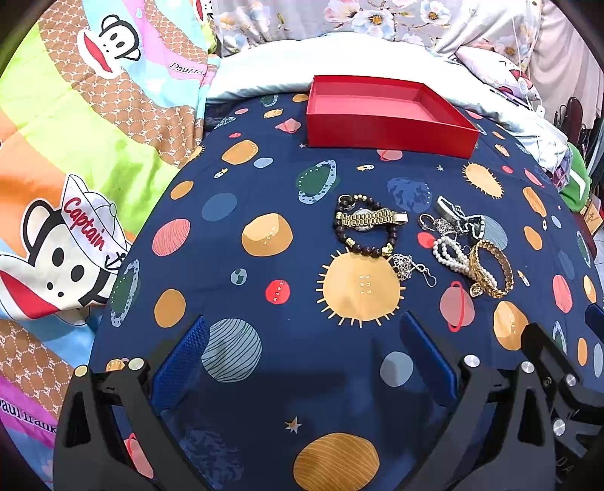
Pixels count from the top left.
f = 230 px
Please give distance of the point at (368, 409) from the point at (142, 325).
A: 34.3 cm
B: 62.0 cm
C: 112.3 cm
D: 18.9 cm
D

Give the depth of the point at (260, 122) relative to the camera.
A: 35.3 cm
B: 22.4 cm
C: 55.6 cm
A

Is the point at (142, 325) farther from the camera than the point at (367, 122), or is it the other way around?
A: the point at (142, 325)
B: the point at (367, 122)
B

